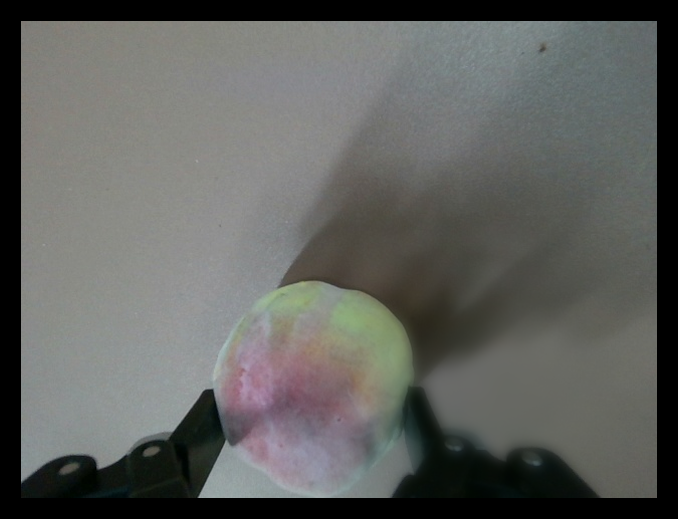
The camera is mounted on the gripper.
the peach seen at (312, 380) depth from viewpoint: 12.2 centimetres
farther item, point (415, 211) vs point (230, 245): point (230, 245)
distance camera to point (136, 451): 10.9 centimetres
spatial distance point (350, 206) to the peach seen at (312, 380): 6.8 centimetres
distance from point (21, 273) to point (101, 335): 5.9 centimetres
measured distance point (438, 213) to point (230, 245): 9.2 centimetres
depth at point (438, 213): 14.5 centimetres
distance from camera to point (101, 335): 22.1 centimetres
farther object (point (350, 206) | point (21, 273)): point (21, 273)
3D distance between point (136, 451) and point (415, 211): 11.9 centimetres
